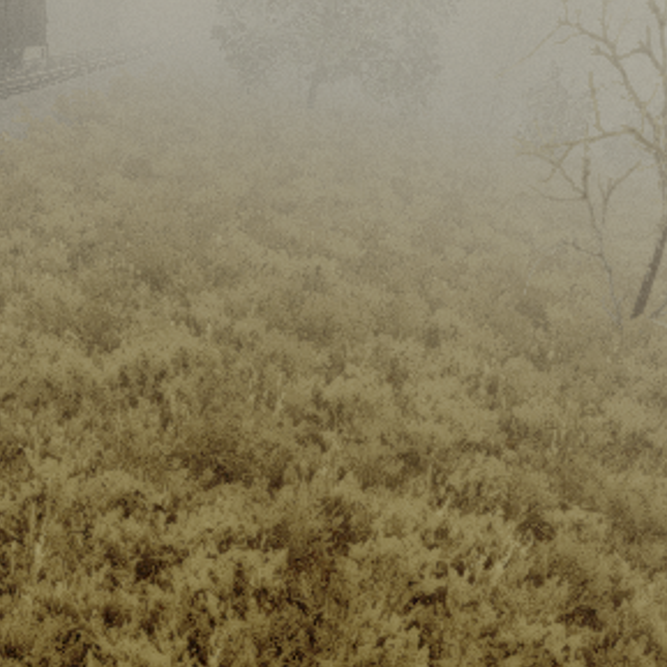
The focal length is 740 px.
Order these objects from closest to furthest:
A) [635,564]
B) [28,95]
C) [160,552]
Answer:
1. [160,552]
2. [635,564]
3. [28,95]

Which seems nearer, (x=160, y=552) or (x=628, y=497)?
(x=160, y=552)

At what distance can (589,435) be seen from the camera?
6936mm

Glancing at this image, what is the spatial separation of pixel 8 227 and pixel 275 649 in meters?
8.76

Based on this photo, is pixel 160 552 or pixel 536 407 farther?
pixel 536 407

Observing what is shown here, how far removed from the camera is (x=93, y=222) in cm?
1117

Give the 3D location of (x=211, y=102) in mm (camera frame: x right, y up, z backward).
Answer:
(-4482, 8064, -29155)

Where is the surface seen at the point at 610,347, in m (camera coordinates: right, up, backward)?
(3.59, -0.25, -9.74)

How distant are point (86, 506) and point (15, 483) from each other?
52cm

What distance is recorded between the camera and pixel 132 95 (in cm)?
2834

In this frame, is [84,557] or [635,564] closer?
[84,557]

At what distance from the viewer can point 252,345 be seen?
8254mm

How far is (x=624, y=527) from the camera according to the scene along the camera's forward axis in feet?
19.0

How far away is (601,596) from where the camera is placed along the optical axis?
16.2ft

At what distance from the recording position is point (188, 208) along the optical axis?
1380cm

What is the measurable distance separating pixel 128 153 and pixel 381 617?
15173 mm

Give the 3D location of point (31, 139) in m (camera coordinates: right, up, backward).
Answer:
(-6.24, 3.80, -16.25)

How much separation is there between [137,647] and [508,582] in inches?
103

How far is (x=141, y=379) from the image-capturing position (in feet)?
23.6

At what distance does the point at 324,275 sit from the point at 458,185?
1156 cm

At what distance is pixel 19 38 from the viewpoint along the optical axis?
2048 cm

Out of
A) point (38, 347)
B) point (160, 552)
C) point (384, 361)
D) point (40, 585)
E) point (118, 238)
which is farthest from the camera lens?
point (118, 238)

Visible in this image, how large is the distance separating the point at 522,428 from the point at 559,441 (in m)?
0.37
